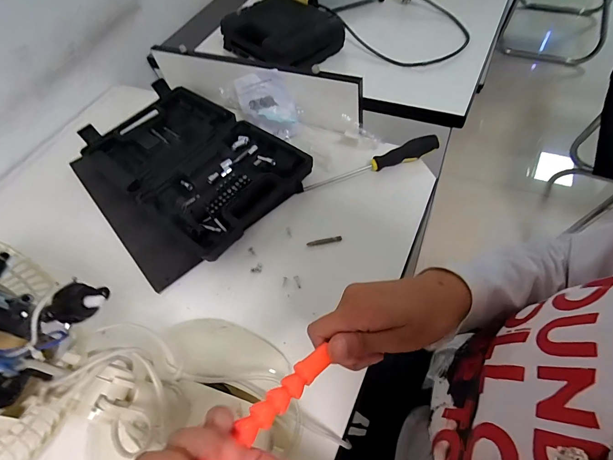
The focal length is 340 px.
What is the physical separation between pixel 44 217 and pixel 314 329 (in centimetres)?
48.9

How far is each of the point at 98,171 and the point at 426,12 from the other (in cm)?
74.7

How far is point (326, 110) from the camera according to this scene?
1.823 feet

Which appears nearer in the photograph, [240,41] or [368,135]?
[368,135]

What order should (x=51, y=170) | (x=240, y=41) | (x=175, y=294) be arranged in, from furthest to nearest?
(x=240, y=41) → (x=51, y=170) → (x=175, y=294)

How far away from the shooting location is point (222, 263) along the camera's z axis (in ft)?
1.505

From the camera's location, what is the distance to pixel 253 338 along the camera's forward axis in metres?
0.378

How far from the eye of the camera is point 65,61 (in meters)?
0.663

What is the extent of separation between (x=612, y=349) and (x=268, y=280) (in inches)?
13.27

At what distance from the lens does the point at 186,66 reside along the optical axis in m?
0.612

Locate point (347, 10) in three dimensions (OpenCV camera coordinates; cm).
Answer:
(9.4, -49.7, 78.6)

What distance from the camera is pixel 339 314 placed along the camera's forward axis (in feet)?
0.789

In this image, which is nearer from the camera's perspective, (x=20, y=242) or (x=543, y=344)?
(x=543, y=344)

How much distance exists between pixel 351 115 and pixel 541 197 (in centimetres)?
115.8

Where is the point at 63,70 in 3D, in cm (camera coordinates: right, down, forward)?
(-44.7, -29.4, 66.4)

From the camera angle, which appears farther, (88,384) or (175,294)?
(175,294)

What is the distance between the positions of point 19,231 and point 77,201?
8.2 cm

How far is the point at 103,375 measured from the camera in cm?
24.5

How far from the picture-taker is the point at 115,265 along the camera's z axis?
0.465 metres

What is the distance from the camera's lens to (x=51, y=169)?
60.1 cm

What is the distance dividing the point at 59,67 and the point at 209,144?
1.155ft

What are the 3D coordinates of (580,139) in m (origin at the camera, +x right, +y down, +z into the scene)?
(1.052, -0.346, 1.264)

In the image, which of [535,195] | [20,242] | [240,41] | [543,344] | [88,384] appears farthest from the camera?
[535,195]
